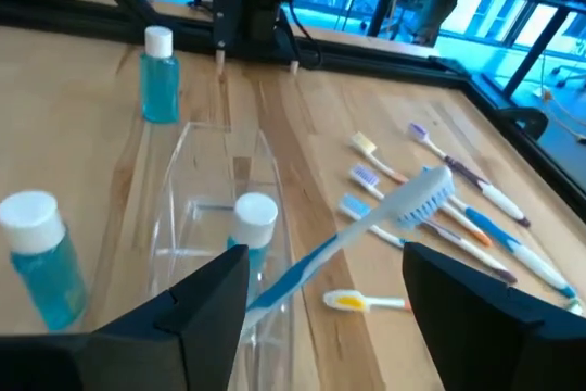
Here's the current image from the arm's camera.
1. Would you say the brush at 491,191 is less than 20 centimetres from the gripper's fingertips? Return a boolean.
False
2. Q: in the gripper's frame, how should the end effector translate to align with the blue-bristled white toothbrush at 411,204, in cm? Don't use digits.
Four centimetres right; zero centimetres up.
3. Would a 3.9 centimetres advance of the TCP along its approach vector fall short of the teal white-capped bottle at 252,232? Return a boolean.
True
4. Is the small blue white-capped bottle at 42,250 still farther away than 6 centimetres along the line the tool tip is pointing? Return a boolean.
False
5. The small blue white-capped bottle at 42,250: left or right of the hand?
Left.
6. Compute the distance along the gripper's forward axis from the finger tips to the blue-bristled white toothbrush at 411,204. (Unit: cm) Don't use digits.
Four centimetres.
